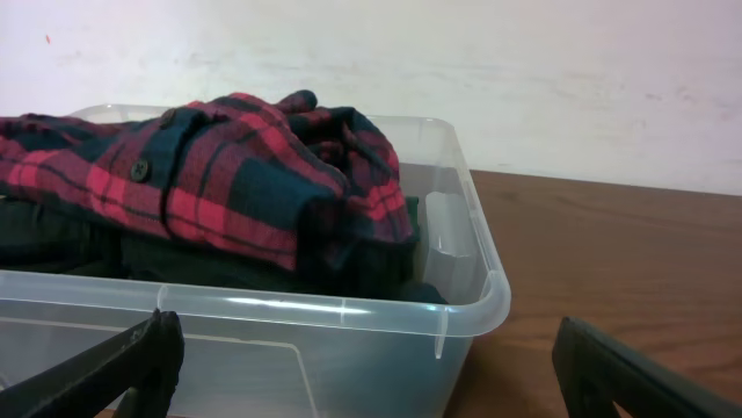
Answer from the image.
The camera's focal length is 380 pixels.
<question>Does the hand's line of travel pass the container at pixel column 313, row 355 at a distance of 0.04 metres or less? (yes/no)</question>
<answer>No</answer>
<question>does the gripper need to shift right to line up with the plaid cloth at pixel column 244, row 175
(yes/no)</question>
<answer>No</answer>
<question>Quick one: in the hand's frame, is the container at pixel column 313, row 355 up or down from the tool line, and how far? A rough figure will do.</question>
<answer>Down by 0.07 metres</answer>
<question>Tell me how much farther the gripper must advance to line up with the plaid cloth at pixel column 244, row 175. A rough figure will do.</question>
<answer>~0.08 metres</answer>
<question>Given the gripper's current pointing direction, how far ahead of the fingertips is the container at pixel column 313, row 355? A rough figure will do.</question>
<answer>~0.07 metres</answer>
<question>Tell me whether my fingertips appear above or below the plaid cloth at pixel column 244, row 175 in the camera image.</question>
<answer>Below</answer>
